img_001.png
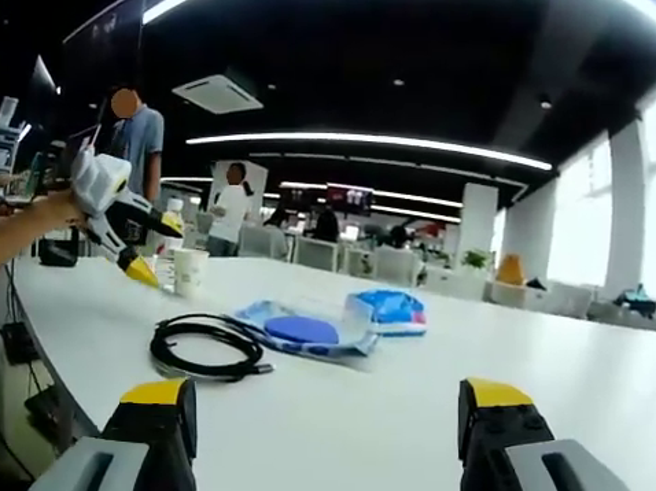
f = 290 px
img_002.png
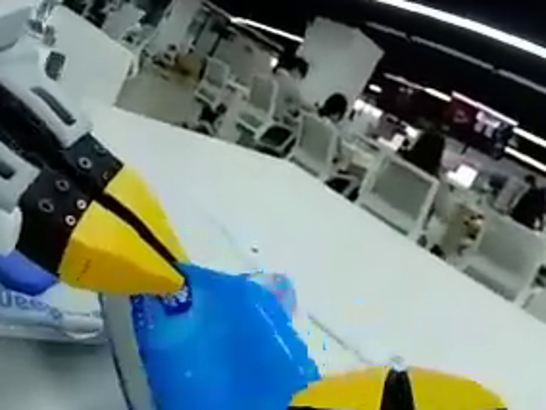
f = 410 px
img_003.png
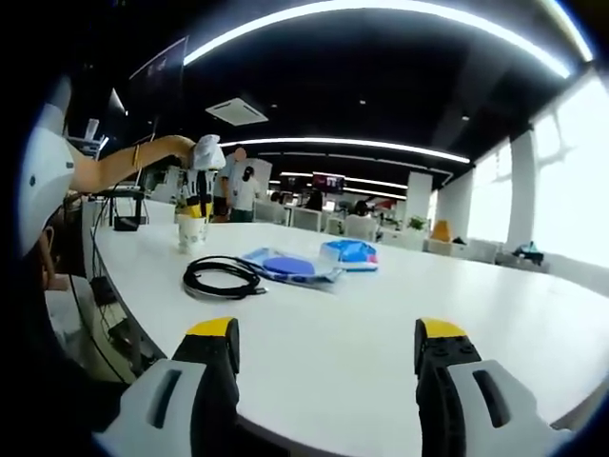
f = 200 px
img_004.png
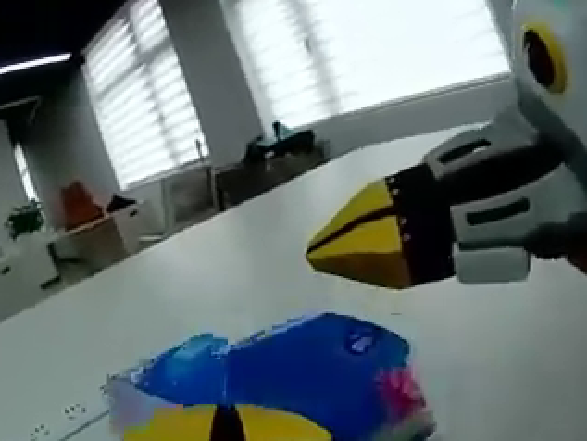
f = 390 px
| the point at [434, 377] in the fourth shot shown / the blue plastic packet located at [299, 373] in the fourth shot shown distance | 140 millimeters |
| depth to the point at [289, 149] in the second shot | 3553 millimeters |
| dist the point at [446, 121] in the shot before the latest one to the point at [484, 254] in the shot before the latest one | 2292 millimeters |
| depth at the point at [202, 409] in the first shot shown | 190 millimeters |
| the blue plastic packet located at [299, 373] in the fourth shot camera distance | 148 millimeters |
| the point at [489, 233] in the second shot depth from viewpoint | 2218 millimeters |
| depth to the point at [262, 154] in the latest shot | 2427 millimeters |
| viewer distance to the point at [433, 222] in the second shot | 2537 millimeters |
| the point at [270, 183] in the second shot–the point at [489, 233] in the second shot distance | 1907 millimeters |
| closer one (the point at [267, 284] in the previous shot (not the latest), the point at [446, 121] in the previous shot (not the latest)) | The point at [267, 284] in the previous shot (not the latest) |
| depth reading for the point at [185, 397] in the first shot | 86 millimeters |
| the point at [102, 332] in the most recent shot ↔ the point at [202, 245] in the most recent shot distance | 389 millimeters |
